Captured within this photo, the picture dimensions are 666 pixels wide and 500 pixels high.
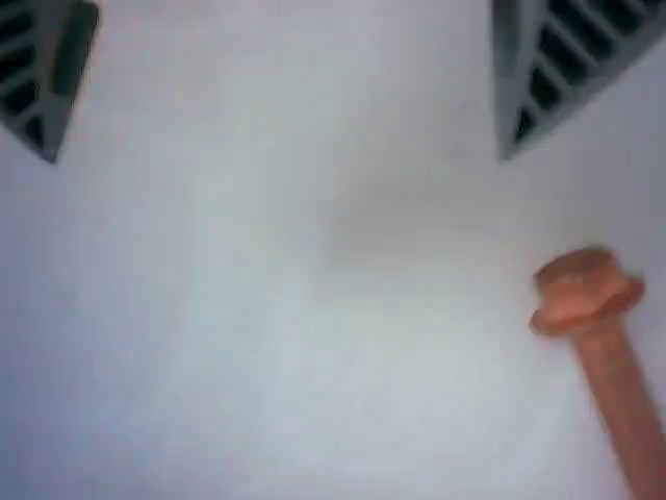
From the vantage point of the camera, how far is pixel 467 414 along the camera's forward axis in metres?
0.17

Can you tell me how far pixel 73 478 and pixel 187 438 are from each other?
1.77 inches

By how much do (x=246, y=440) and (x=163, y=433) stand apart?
0.099ft

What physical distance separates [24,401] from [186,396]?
0.06 metres

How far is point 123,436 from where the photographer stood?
0.17 meters

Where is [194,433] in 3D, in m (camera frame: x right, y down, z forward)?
(-0.046, 0.069, 0.172)

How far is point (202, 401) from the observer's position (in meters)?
0.17

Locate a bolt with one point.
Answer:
(598, 345)

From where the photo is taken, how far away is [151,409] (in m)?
0.17

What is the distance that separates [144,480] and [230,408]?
0.04m

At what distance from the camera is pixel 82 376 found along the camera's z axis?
0.18 meters

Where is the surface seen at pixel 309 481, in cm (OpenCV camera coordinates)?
(-0.4, 8.4, 16.9)

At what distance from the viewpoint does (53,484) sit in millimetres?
173

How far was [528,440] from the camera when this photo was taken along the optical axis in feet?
0.55

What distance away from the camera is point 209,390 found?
0.567 ft
